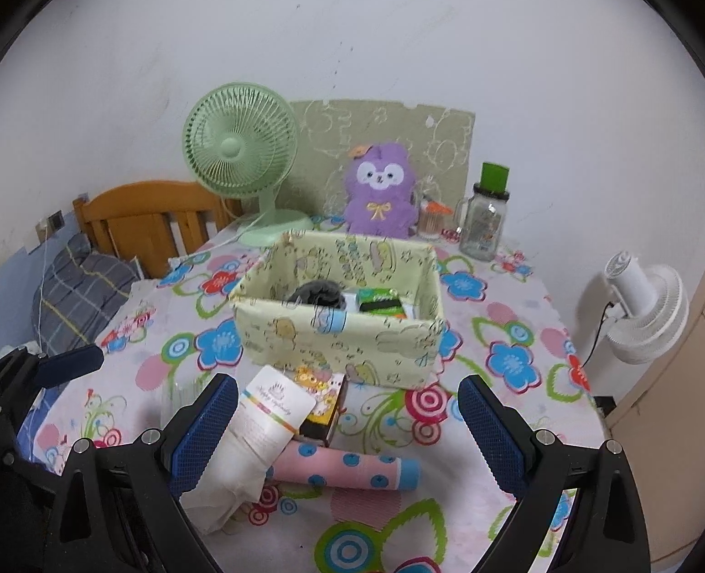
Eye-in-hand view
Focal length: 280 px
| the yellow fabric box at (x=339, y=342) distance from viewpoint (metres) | 0.25 |
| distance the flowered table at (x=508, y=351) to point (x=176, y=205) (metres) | 0.89 |
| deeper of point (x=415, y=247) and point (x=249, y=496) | point (x=415, y=247) |
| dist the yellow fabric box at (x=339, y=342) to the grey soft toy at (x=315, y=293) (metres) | 0.10 |
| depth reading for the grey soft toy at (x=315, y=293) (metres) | 0.33 |
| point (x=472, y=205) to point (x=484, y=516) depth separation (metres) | 0.32 |
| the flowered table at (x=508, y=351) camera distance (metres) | 0.32 |
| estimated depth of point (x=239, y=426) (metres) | 0.21 |
